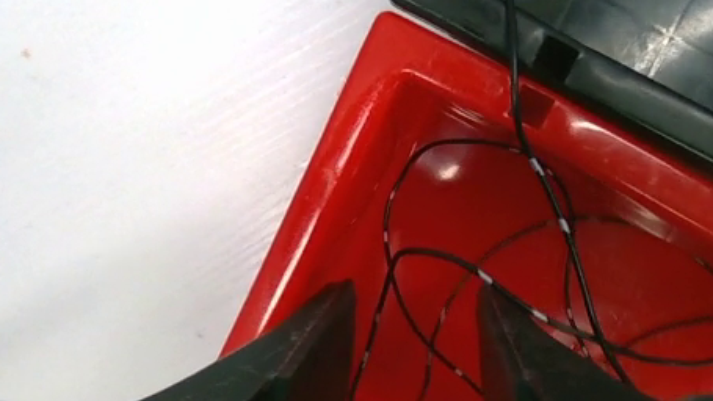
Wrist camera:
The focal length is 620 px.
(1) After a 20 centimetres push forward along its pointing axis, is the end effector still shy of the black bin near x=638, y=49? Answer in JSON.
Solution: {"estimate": false}
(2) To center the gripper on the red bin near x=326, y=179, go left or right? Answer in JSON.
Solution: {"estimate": "left"}
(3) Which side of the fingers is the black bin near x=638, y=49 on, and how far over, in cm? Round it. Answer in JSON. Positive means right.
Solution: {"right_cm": 6}
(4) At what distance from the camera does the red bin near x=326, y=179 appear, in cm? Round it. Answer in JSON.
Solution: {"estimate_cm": 12}
